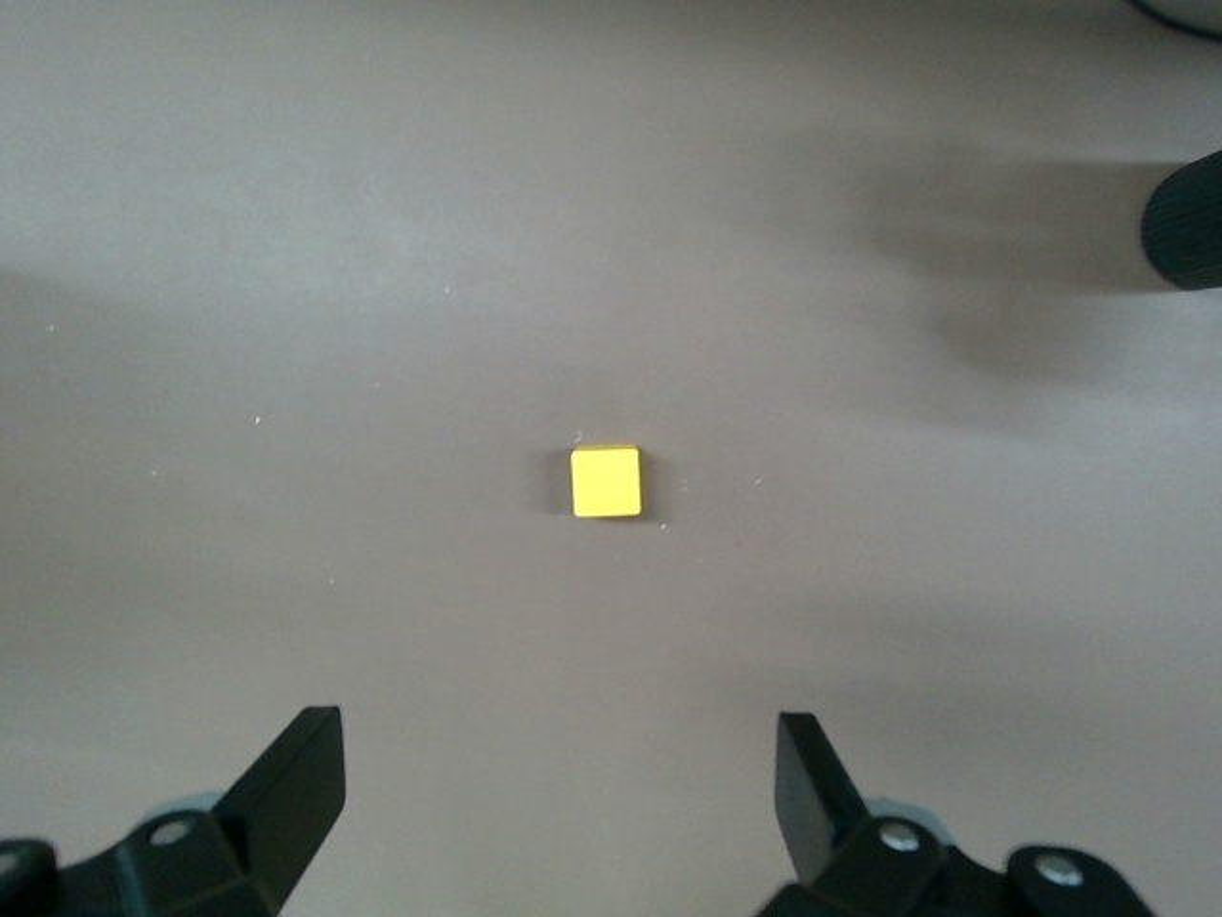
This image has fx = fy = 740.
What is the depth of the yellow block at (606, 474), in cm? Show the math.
Actual size ≈ 5.3 cm
Opposite edges: (606, 446), (606, 516)
Size in pixels = 516 - 446 = 70 px
Depth = focal length × actual size / size in pixels = 740 × 5.3 / 70 = 56.0 cm
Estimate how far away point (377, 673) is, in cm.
62.6
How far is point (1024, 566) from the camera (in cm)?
59.0
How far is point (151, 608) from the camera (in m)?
0.63
